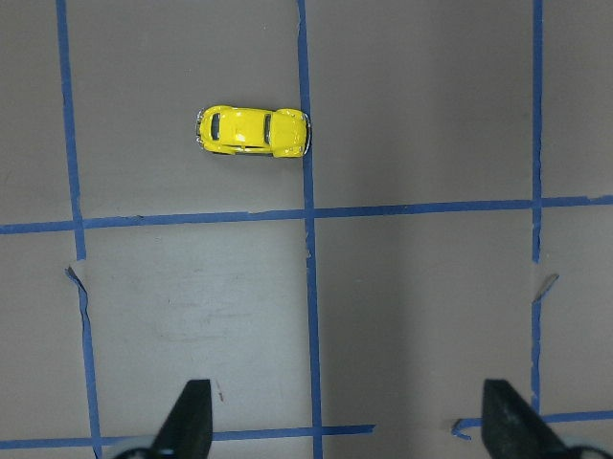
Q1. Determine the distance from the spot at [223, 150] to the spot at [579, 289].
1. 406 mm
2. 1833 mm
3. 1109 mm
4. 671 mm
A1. 1

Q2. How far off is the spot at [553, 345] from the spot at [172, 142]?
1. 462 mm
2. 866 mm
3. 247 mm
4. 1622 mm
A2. 1

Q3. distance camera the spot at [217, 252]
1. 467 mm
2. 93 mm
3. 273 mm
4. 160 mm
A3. 1

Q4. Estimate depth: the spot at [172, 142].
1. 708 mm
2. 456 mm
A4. 2

